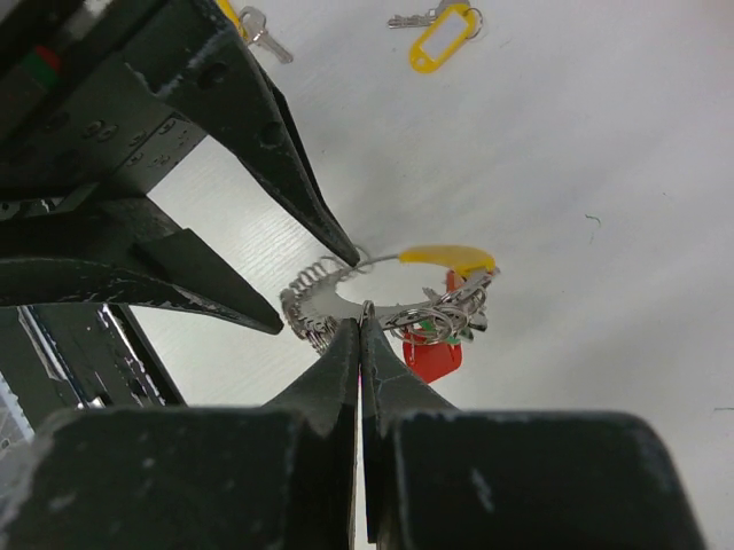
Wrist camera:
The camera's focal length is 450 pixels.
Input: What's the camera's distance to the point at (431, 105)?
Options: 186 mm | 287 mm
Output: 287 mm
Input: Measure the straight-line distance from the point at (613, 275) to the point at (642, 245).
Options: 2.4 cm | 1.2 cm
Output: 2.4 cm
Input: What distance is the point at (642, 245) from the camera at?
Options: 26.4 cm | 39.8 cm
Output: 26.4 cm
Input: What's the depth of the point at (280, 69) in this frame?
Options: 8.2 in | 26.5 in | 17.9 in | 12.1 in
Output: 12.1 in
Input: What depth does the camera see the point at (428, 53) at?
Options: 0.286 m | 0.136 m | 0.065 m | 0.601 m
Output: 0.286 m
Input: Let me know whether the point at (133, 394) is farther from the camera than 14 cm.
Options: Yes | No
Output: Yes
